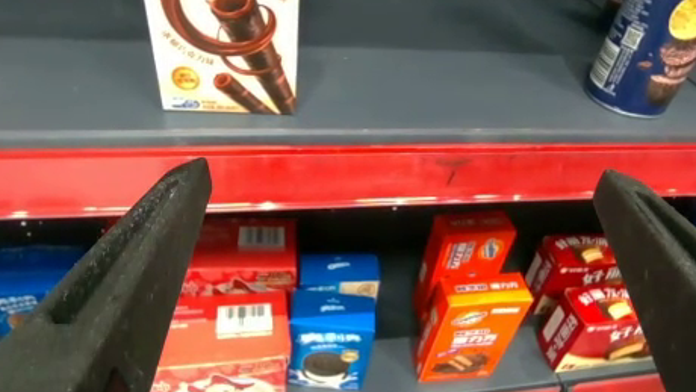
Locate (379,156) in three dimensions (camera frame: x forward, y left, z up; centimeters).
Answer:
(31.9, -2.0, 2.5)

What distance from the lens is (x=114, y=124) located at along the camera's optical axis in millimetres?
301

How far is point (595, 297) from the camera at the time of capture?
639 mm

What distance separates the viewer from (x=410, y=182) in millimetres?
335

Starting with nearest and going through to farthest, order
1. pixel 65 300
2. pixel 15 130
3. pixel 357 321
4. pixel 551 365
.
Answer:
pixel 65 300 → pixel 15 130 → pixel 357 321 → pixel 551 365

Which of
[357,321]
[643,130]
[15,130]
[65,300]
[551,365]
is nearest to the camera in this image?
[65,300]

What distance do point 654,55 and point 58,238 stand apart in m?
0.661

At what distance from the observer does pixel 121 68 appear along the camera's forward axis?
1.151 feet

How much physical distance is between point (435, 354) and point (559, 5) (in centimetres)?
43.3

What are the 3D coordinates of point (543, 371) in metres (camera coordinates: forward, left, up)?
(0.669, -0.271, -0.243)

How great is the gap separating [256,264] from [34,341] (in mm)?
500

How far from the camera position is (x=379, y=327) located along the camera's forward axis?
0.698m

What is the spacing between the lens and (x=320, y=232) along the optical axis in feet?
2.571

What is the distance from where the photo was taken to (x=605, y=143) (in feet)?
1.159

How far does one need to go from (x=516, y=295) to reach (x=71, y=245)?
531 mm

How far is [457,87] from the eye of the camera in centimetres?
38.3

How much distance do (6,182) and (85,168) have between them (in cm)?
4.2

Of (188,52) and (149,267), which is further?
(188,52)

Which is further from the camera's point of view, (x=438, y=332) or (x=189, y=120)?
(x=438, y=332)

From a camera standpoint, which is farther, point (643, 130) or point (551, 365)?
point (551, 365)

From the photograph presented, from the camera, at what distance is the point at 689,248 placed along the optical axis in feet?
0.313

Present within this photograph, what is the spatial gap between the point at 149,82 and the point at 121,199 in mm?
97

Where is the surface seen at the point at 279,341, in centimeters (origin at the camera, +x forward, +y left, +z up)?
(50.6, 7.0, -14.9)
